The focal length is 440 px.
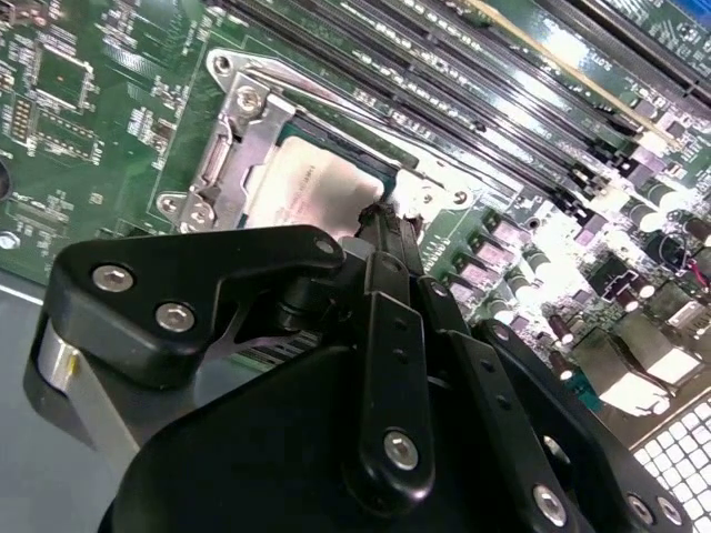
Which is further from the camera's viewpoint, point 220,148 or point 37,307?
point 37,307

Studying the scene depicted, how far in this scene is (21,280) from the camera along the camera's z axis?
185 millimetres

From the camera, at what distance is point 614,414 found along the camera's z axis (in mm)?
198

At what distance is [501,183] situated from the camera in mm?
163

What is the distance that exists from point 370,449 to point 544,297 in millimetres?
151

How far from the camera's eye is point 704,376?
17.1cm

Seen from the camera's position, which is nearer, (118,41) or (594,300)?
(118,41)

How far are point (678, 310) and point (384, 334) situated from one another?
152mm

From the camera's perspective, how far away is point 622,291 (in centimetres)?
17.9

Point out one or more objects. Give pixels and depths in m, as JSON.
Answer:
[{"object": "cpu", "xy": [298, 187], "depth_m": 0.156}]

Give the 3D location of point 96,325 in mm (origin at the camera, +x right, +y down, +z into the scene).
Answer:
(-40, 10, 68)

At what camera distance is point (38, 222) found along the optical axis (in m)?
0.173

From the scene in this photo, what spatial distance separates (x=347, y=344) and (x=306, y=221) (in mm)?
78

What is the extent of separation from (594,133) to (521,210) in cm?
3.6

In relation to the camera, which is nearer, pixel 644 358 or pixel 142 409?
pixel 142 409

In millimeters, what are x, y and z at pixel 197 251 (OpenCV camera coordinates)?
(-32, -2, 89)

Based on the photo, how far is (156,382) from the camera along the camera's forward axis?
0.071 meters

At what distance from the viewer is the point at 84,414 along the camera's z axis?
0.073 meters
